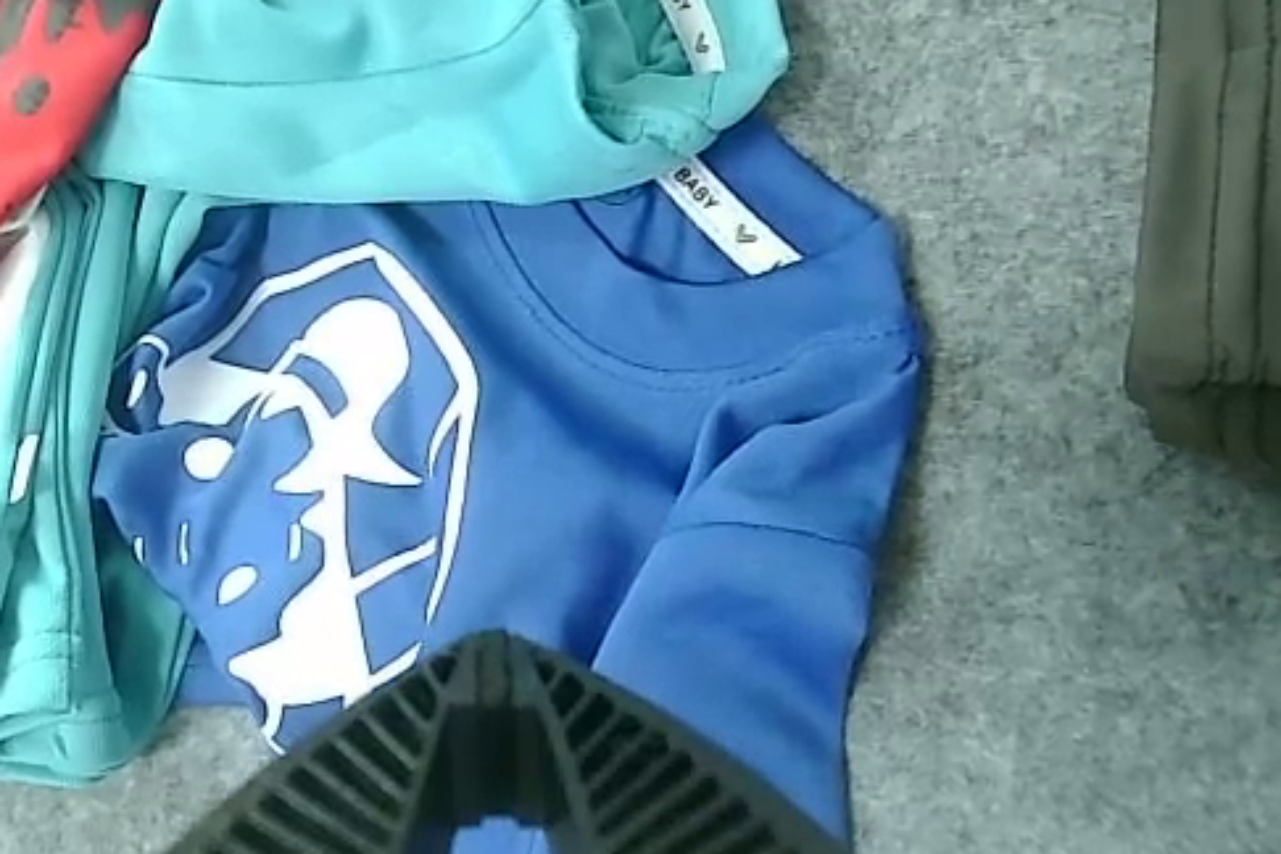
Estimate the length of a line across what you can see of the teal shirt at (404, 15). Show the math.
Physical size ≈ 14.0 cm
Edges: (159, 15), (778, 15)
Size in the image = 778 − 159 = 619 px
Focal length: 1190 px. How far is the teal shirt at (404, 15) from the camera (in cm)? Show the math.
Depth = focal length × physical size ÷ size in the image = 1190 × 14.0 ÷ 619 = 26.9 cm
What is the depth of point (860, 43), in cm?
26.3
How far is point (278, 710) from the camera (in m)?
0.260
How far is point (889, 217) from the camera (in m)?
0.254
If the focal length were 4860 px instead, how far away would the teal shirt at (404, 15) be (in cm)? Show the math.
Depth = focal length × physical size ÷ size in the image = 4860 × 14.0 ÷ 619 = 109.9 cm
